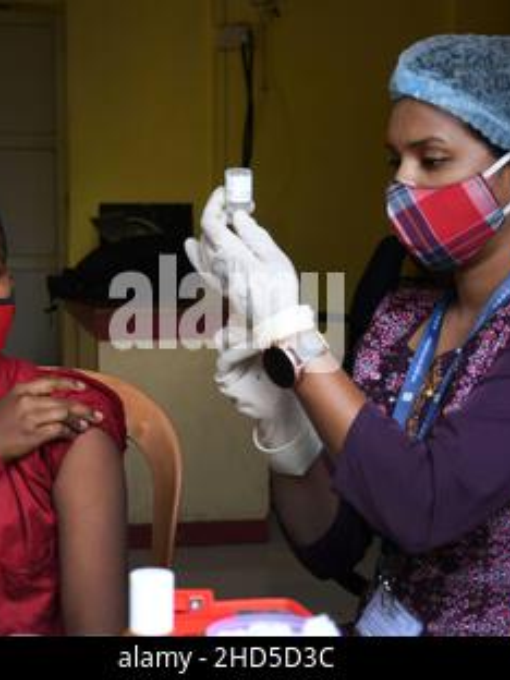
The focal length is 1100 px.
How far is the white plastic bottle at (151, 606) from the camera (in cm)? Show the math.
Edge pixels: (151, 567), (151, 636)
Actual size ≈ 5.3 cm
Size in pixels = 636 − 567 = 69 px
Distance = focal length × actual size / size in pixels = 1100 × 5.3 / 69 = 84.5 cm
